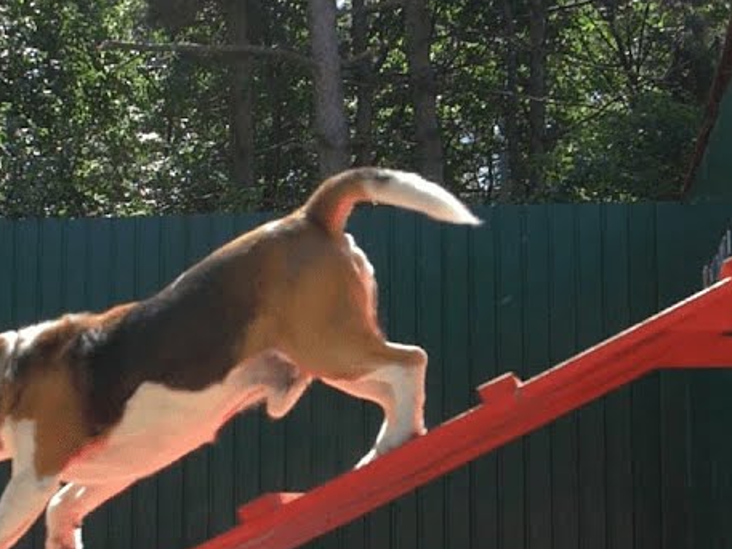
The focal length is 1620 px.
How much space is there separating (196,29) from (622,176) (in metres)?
5.67

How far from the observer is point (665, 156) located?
17.0 metres

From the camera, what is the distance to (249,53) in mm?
17798

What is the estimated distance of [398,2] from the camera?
66.2 ft

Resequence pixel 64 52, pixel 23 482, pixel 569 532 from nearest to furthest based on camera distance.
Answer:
pixel 23 482
pixel 569 532
pixel 64 52

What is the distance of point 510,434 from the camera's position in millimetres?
3678

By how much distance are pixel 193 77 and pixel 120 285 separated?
1040 cm

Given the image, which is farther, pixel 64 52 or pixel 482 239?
pixel 64 52

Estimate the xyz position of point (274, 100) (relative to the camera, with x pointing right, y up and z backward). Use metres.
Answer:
(-1.16, 2.21, -20.65)

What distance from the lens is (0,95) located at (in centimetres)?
1741

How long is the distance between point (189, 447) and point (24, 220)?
6449 millimetres

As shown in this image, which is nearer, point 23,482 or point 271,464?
point 23,482

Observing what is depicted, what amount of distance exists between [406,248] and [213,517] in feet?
6.41

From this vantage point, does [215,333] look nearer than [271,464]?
Yes

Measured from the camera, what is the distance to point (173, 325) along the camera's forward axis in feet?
11.5

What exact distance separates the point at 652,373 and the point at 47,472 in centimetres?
643

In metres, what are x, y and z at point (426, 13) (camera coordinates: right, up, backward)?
(0.72, 3.15, -19.90)

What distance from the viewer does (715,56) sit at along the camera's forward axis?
59.0 feet

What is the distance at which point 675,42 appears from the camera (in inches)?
762

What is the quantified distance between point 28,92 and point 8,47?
0.53 m

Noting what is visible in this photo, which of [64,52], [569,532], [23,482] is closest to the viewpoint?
[23,482]

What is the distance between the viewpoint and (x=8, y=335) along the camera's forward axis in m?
3.59

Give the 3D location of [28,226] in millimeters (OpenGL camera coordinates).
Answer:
(-2059, 293, -9812)
